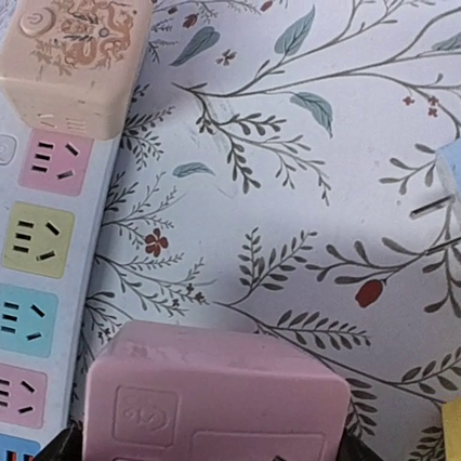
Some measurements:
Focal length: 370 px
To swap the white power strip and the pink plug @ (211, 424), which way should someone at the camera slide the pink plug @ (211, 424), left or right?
left

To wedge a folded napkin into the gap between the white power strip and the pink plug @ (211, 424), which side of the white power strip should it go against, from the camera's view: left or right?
right

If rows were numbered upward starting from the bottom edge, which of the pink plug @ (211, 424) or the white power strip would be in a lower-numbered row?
the pink plug

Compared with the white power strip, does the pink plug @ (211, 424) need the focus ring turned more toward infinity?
no

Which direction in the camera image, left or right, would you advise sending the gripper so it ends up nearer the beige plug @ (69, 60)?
left

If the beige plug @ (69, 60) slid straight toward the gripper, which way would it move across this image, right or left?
right

